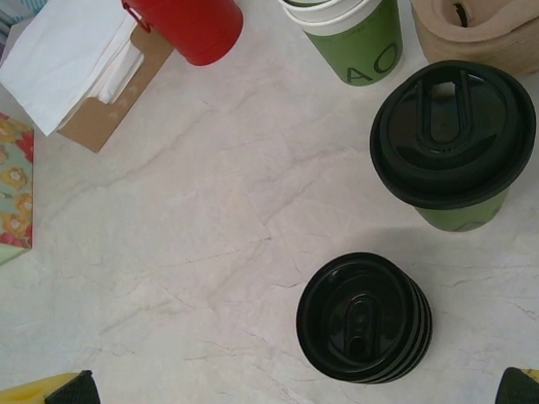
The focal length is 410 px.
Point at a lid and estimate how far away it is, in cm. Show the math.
Location: (452, 134)
Edge pixels: (372, 135), (533, 135)
Span in pixels = 533 - 372 = 161 px
Actual span: about 8.6 cm
Distance = focal length * actual span / span in pixels = 410 * 8.6 / 161 = 21.9 cm
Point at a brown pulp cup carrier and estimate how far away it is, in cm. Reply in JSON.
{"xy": [512, 31], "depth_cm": 24.5}
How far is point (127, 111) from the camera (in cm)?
53.9
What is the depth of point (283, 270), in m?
0.377
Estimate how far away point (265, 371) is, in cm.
35.9
